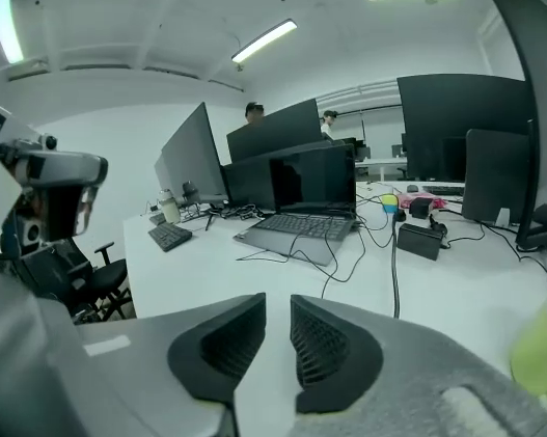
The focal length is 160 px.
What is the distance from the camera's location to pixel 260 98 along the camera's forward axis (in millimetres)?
3217

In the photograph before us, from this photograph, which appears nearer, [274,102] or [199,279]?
[199,279]

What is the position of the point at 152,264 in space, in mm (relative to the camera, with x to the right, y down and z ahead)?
(-391, 146, 424)

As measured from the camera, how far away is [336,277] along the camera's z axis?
0.247 metres

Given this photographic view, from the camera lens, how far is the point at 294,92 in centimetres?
269.3

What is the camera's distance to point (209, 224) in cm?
68.2

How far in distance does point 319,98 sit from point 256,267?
317.2cm

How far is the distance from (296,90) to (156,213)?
3278mm

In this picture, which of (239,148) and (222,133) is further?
(222,133)

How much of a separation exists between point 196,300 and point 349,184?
45.8 cm

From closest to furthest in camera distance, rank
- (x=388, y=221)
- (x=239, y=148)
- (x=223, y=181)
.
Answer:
(x=388, y=221)
(x=223, y=181)
(x=239, y=148)

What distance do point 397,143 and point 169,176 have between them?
3.398m

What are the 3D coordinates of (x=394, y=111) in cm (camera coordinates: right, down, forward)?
(215.0, -191.9, 202.9)

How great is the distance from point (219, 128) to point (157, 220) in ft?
9.475

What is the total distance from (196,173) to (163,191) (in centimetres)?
34.9

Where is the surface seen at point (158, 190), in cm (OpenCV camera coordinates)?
(-190.8, -46.3, 225.5)

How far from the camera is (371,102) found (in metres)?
2.081

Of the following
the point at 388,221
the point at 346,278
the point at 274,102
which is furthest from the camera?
the point at 274,102

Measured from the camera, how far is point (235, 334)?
0.235ft

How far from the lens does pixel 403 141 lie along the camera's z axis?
188.5 cm

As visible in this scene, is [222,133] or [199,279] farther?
[222,133]

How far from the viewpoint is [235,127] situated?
10.944 ft

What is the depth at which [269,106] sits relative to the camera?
317.5 centimetres
